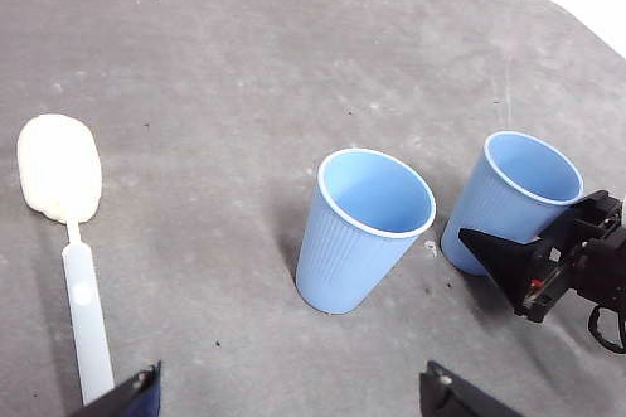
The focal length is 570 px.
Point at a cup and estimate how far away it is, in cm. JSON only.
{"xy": [373, 204], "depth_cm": 42.9}
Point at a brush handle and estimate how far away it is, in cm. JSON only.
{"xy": [78, 266], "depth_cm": 37.9}
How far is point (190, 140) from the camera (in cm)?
52.8
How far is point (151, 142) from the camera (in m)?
0.51
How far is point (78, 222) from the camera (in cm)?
42.3
